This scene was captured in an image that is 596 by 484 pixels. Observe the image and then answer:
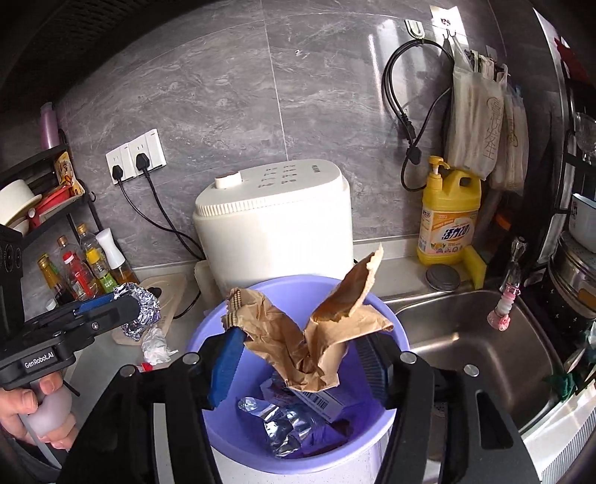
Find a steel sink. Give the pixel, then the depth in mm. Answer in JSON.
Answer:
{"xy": [466, 334], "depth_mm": 429}

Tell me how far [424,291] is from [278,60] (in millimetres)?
526

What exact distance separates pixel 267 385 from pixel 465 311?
0.449 metres

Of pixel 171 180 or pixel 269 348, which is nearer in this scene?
pixel 269 348

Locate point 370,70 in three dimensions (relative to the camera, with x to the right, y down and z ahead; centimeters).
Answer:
(13.6, -34.4, 30.8)

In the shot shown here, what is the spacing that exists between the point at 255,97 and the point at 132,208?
0.398 meters

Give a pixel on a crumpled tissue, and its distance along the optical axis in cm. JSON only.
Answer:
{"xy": [157, 346], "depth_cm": 33.4}

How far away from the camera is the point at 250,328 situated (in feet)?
0.367

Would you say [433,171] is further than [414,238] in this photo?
No

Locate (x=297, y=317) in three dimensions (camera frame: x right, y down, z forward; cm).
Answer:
(0.0, 7.3, 26.6)

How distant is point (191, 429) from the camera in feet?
0.143

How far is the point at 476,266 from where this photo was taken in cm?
37.6

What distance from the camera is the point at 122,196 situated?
0.438 meters

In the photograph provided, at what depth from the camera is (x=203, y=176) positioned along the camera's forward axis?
0.428 metres

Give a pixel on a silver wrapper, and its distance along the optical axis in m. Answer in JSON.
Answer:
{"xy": [282, 424], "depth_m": 0.186}

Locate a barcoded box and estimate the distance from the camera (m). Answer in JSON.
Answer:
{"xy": [316, 400], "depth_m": 0.189}

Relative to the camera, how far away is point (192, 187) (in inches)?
17.32

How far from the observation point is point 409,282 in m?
0.439

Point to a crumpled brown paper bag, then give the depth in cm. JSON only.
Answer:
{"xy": [282, 334], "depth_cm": 11.8}

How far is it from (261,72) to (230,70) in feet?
0.201

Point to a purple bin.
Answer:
(232, 440)

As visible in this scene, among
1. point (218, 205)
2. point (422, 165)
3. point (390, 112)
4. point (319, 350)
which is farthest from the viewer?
point (422, 165)

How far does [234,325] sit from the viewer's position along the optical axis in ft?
0.351
